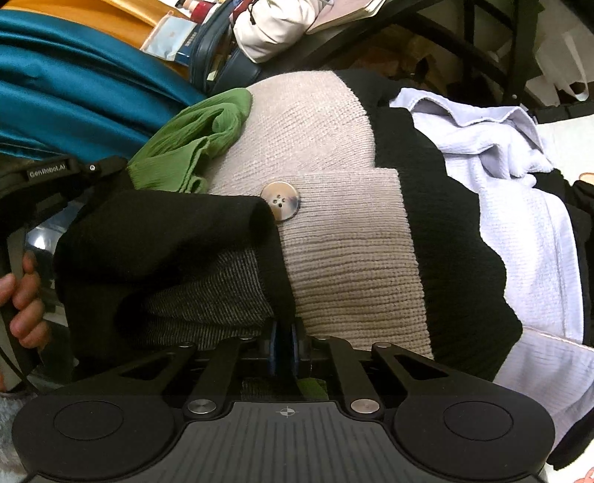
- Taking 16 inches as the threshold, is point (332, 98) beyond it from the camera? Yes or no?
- No.
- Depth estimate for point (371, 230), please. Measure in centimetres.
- Roughly 14.4 centimetres.
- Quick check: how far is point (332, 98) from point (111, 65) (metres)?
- Roughly 0.504 metres.
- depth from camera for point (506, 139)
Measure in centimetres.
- Roughly 17.3 centimetres.
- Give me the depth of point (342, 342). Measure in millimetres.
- Roughly 91 millimetres.
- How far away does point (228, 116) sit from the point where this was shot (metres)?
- Roughly 0.207 metres.
